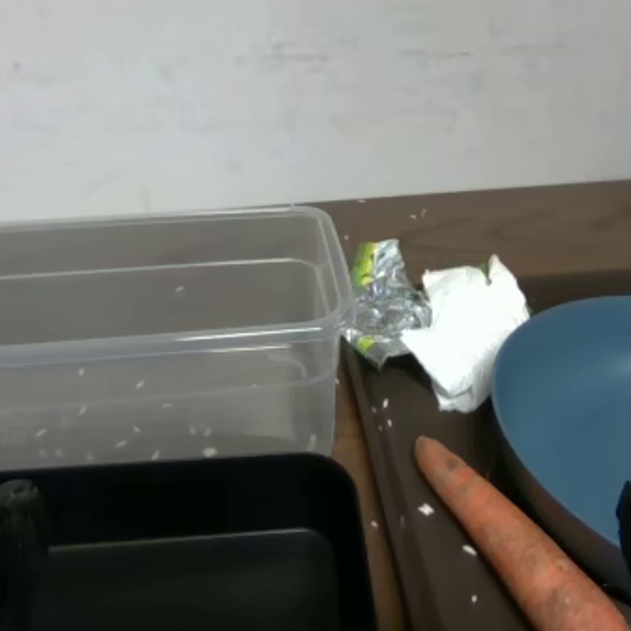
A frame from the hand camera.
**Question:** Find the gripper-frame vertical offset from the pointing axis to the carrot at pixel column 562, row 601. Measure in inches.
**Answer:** 5.0 in down.

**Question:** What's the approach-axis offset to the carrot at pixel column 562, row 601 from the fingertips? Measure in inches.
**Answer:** 3.2 in.

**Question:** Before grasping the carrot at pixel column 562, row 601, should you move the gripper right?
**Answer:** Yes.

